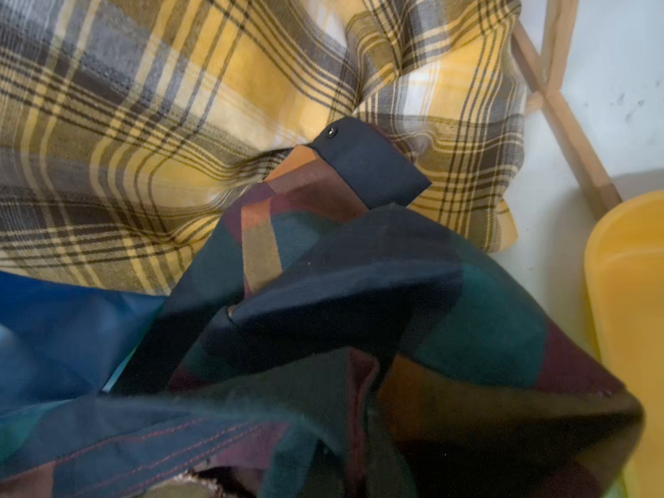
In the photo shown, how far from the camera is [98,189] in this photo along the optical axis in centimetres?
22.5

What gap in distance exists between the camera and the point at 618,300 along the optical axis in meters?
0.197

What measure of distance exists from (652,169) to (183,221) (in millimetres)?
403

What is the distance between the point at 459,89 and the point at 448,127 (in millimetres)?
33

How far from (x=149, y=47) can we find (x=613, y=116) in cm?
37.8

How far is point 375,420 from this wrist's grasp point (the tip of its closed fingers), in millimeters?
26

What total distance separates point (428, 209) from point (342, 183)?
9.2 centimetres

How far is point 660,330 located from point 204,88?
0.356m

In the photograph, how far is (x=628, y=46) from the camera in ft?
0.832

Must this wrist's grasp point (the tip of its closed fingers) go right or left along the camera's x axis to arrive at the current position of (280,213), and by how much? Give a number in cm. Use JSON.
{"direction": "left", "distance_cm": 4.1}

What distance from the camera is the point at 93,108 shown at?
0.187 m

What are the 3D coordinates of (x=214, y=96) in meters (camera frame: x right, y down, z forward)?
(-0.082, -0.101, 0.203)

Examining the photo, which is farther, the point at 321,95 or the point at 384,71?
the point at 384,71

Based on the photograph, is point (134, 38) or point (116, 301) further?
point (116, 301)

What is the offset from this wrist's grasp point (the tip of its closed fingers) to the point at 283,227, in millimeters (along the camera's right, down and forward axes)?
(-37, -62, 84)

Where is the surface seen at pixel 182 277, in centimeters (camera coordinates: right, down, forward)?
(-11.7, 2.1, 23.1)

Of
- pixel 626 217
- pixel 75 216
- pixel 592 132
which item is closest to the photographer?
pixel 626 217

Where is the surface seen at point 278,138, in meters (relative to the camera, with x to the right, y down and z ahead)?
(-0.045, -0.089, 0.243)

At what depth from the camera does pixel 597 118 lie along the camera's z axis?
0.809 ft

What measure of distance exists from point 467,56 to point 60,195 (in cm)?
33.9

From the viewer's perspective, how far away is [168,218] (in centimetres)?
25.7

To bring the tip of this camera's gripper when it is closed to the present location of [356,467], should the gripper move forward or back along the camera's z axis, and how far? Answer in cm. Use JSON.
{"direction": "back", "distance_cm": 3.0}

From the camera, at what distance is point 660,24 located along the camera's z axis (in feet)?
0.807

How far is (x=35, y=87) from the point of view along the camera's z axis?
6.78 inches

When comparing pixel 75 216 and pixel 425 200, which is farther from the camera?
pixel 425 200

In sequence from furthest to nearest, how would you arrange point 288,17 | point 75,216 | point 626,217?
point 288,17
point 75,216
point 626,217

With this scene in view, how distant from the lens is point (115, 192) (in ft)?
0.766
